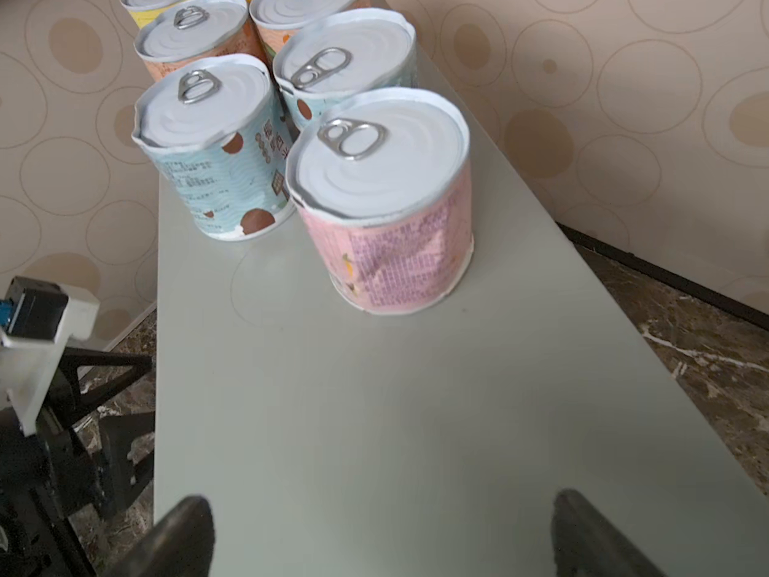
Q1. Where is the blue can located at <211, 133> left-right relative to the gripper fingers, and how far?
A1. 0.078 metres to the left.

Q2. How far up or down in the gripper frame must the TCP shift to be aligned with the blue can located at <211, 133>?
A2. 0.057 metres up.

Q3. In the tool frame, what's the up-or-down component of the offset to the pink can located at <379, 169> from the tool axis?
A3. 0.050 metres up.

Q4. Distance the end effector must still advance to draw even with the blue can located at <211, 133>?
A4. 0.144 metres.

Q5. How far does the hand have to reach forward to get level with the pink can located at <379, 169>?
A5. 0.101 metres.

